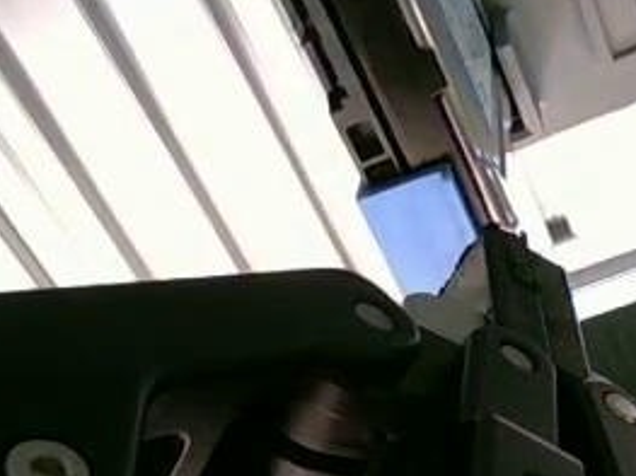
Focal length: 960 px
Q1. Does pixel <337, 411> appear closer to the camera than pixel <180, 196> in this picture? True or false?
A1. True.

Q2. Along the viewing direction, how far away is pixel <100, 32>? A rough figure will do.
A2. Around 0.35 meters.

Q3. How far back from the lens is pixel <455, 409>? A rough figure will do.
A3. Around 0.11 meters.

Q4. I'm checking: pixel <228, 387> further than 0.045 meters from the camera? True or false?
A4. True.

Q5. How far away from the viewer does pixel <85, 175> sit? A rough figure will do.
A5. Around 0.38 meters.

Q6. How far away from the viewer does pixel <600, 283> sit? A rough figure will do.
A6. Around 0.37 meters.

